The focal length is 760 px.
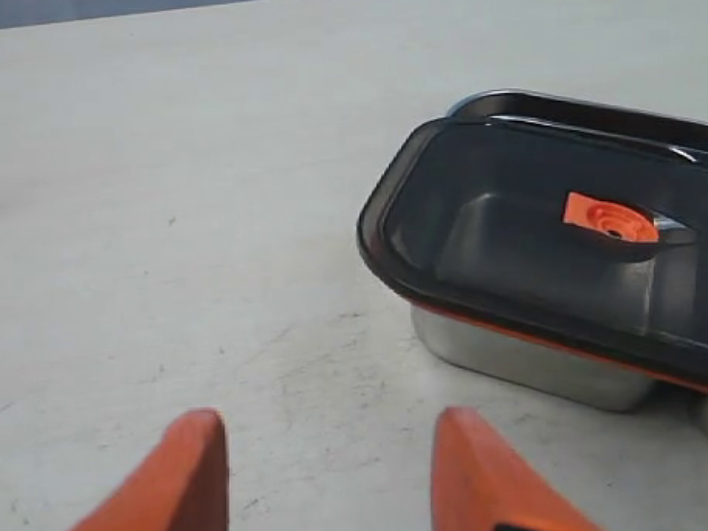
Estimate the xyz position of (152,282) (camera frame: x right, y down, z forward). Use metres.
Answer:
(-0.107, 0.009, 0.400)

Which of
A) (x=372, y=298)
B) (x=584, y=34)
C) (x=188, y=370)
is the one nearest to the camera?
(x=188, y=370)

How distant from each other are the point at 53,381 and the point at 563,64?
0.400 meters

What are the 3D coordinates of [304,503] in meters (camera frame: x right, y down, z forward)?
(-0.021, 0.099, 0.318)

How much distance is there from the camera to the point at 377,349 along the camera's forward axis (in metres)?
0.374

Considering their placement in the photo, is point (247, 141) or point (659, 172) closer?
point (659, 172)

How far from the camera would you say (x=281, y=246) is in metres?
0.420

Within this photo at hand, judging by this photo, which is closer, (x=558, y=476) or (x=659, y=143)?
(x=558, y=476)

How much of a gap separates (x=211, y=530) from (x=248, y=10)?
55.0 cm

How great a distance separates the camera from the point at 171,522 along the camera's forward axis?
0.084 m

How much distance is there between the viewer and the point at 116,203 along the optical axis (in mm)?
440

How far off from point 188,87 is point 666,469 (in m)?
0.375

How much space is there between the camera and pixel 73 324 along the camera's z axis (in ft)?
1.243

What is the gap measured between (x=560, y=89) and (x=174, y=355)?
12.68 inches

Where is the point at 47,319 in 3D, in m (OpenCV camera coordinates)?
(-0.155, 0.027, 0.381)

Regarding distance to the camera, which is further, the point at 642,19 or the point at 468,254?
the point at 642,19

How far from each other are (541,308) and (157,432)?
0.574ft

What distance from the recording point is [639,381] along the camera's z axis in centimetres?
33.3

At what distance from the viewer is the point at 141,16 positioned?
58.8 cm

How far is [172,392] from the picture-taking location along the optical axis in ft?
1.158

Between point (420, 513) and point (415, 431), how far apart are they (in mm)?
38

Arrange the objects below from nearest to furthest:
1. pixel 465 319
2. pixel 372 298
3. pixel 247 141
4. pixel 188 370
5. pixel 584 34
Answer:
pixel 465 319 < pixel 188 370 < pixel 372 298 < pixel 247 141 < pixel 584 34

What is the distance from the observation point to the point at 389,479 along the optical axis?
1.073ft
